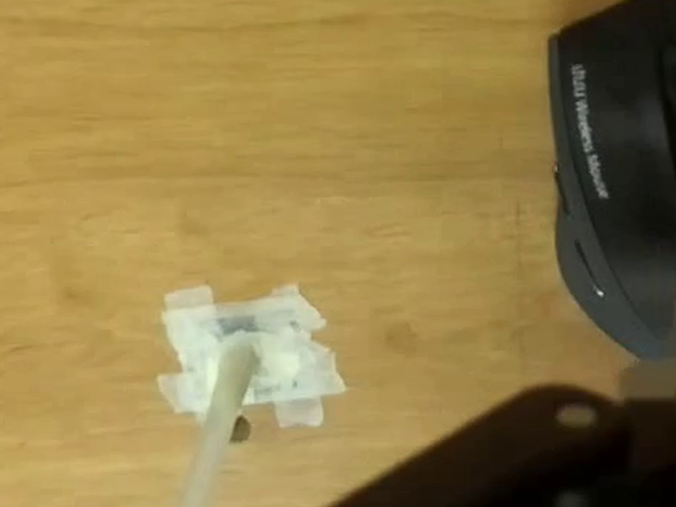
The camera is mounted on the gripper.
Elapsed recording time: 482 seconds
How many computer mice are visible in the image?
There is one computer mouse visible.
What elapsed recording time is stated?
482 seconds
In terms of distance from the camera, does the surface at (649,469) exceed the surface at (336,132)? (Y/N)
N.
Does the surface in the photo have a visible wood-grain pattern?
Yes, the surface has a visible wood-grain pattern.
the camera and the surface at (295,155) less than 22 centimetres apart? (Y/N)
N.
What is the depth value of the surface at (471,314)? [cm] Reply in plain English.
Roughly 29.8 centimetres from the viewpoint.
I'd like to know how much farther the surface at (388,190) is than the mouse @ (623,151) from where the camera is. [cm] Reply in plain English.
Looks like 3.8 centimetres.
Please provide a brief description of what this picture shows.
A pale stick extends over a white taped patch on a wood-grain surface, with a black wireless mouse at the right and a blurred dark object at the lower right.
